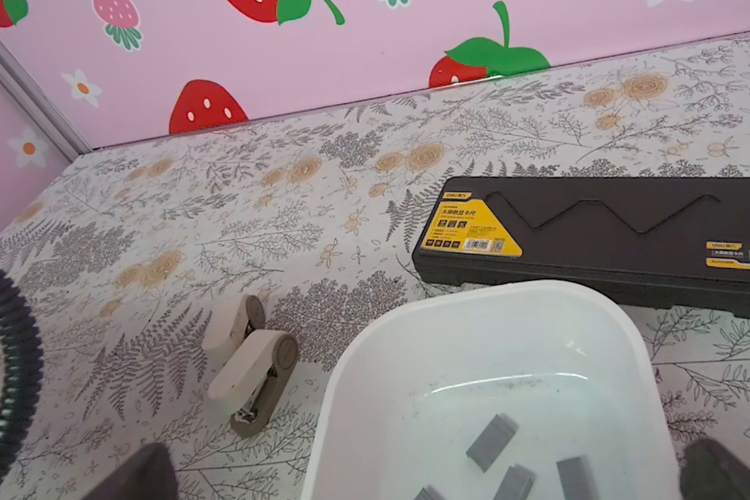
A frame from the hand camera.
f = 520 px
Would the centre of the photo get closer to the black case seen at (633,237) if the black case seen at (633,237) were nudged slightly leftward? -> Yes
Suppose the left side of the image were blacked out. Would the part of the black case seen at (633,237) be hidden? -> No
